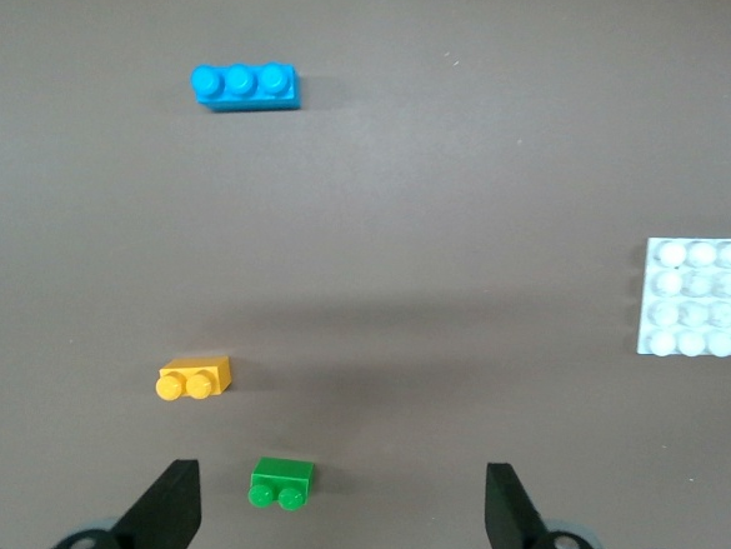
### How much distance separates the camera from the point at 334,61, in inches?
19.6 in

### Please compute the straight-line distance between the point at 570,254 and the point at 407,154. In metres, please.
0.204 m

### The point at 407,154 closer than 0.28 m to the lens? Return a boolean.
False

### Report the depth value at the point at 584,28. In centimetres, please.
48.3 cm

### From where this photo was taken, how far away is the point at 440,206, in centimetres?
51.2 cm

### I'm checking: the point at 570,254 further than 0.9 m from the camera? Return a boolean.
False

